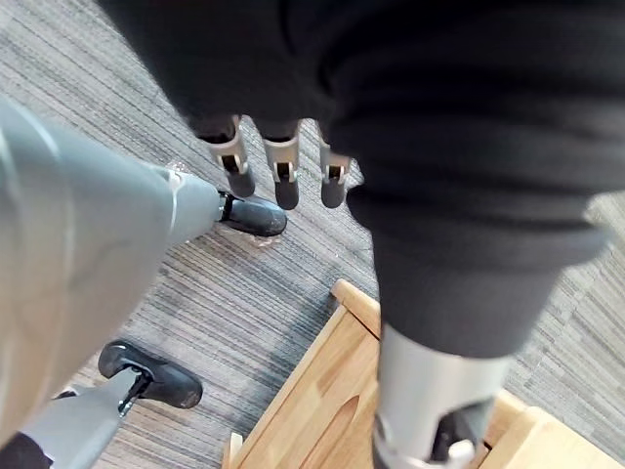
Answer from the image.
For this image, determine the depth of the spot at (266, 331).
61.0 cm
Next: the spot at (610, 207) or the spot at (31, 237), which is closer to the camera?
the spot at (31, 237)
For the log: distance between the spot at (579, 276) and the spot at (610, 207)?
18.2 cm
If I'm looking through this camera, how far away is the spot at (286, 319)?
61.4 cm
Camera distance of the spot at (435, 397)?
7.7 cm
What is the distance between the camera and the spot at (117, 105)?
51.4 cm
